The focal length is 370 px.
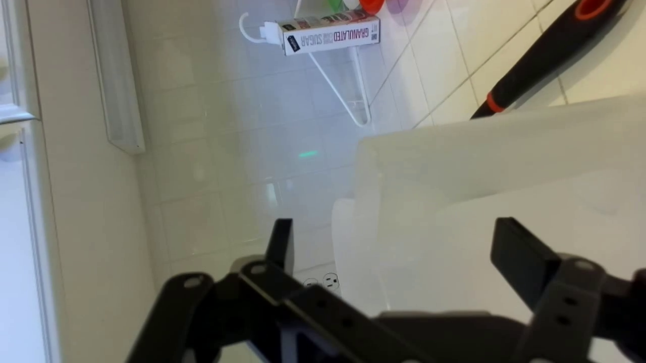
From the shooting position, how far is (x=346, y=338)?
79mm

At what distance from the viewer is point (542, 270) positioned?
0.408 feet

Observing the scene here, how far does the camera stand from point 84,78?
0.572 meters

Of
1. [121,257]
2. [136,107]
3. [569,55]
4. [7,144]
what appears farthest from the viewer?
[136,107]

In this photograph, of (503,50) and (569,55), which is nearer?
(569,55)

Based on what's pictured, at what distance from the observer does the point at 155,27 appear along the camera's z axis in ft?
2.533

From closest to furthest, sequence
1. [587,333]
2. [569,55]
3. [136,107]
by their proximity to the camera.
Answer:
[587,333] → [569,55] → [136,107]

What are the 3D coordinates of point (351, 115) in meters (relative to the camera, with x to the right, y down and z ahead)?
(0.055, -0.146, 0.792)

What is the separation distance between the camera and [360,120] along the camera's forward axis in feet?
2.621

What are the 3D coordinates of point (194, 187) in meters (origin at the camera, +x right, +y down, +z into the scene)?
(-0.259, 0.008, 0.734)

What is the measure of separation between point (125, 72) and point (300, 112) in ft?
1.111

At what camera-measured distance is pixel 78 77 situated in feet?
1.809

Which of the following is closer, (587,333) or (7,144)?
(587,333)

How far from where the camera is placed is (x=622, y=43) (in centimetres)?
24.3

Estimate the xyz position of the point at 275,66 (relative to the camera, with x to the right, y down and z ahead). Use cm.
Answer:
(-10.8, -25.4, 80.2)

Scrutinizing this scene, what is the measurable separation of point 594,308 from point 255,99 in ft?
2.483

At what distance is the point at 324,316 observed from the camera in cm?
8.6

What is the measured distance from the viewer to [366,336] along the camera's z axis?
0.079 m

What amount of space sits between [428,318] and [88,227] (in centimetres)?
51.7

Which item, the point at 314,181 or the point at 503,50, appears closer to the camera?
the point at 503,50

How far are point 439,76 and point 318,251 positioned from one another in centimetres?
42.9

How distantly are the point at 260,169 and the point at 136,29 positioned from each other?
38.6 cm
